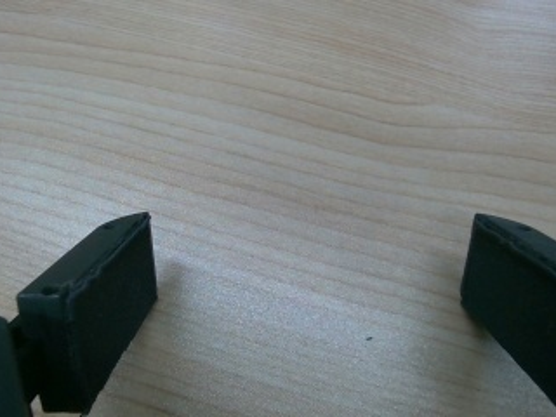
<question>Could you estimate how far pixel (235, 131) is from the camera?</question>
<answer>approximately 12.8 centimeters</answer>
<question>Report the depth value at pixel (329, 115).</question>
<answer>approximately 13.1 centimeters</answer>
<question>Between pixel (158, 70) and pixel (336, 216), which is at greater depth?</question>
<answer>pixel (158, 70)</answer>
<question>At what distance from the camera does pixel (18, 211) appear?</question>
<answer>approximately 11.4 centimeters</answer>
